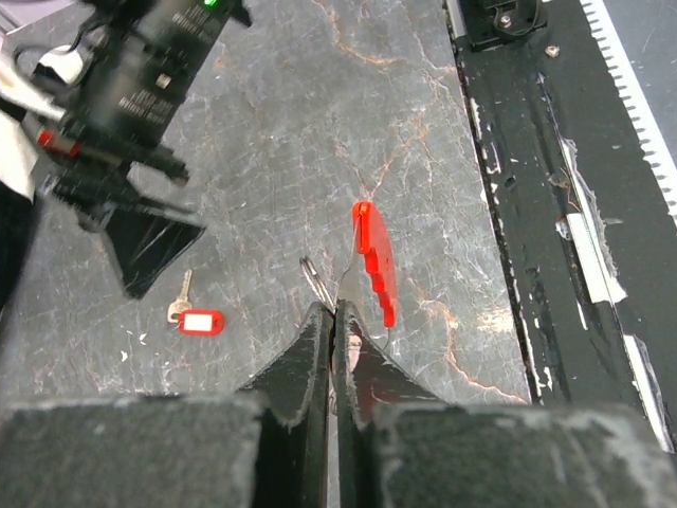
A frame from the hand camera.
The point at (461, 177) is at a depth of 38cm.
The depth of the point at (519, 225) is 35cm.
The point at (292, 48) is at a depth of 52cm.
In terms of distance to the camera, between the point at (260, 130) and the point at (433, 340) the larger belongs to the point at (260, 130).
In camera coordinates, the point at (455, 91) has a depth of 42cm.
